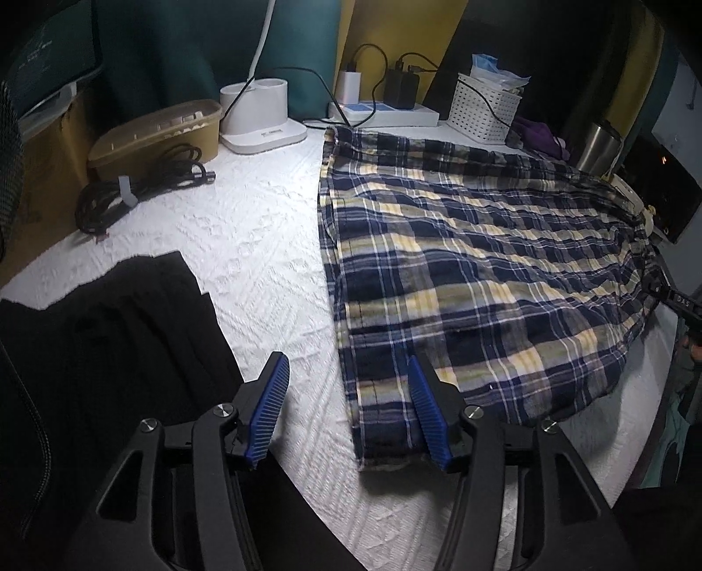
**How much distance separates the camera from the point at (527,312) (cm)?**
12.0

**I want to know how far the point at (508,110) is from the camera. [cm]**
33.4

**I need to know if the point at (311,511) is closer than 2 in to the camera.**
no

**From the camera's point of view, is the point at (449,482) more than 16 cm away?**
no

